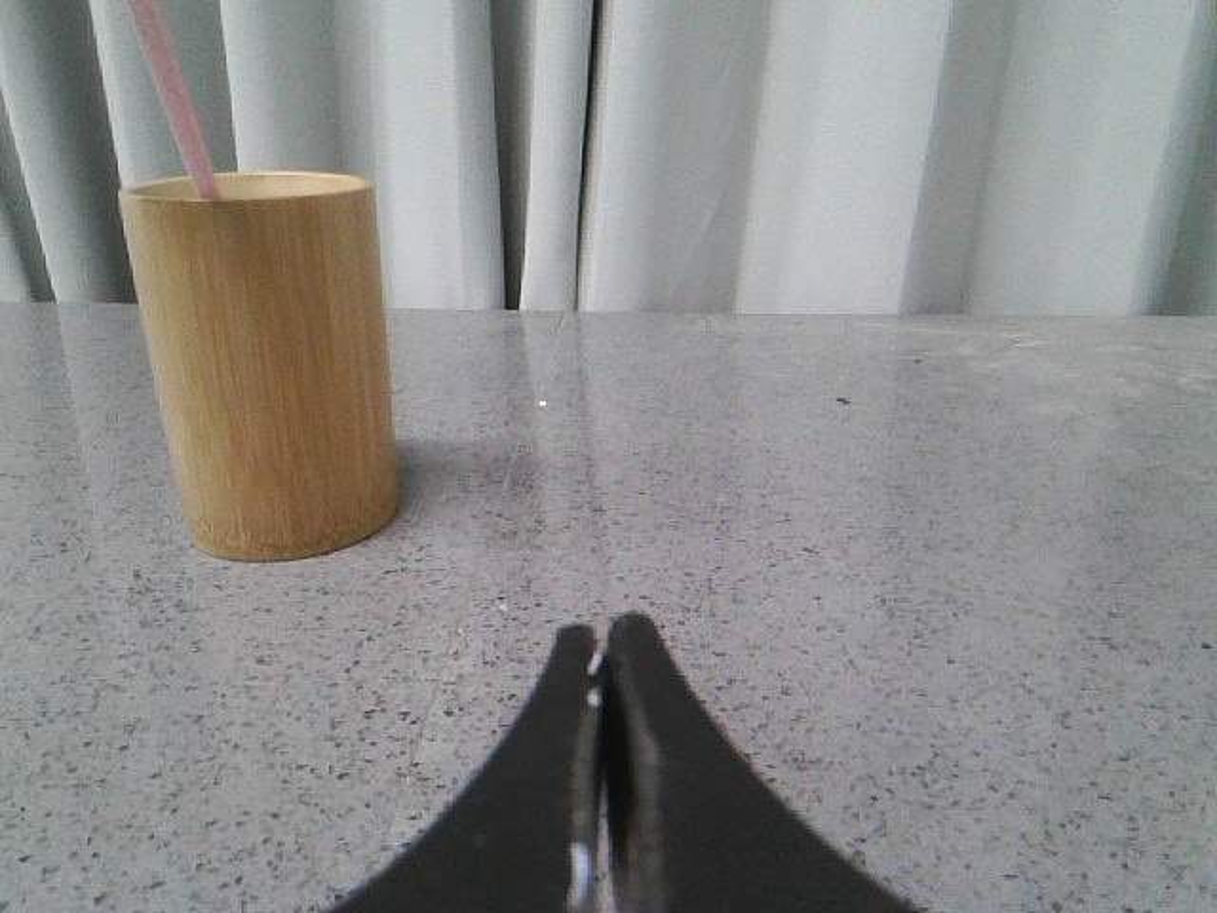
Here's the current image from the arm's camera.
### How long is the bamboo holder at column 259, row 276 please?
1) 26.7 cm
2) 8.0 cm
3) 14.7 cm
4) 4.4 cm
3

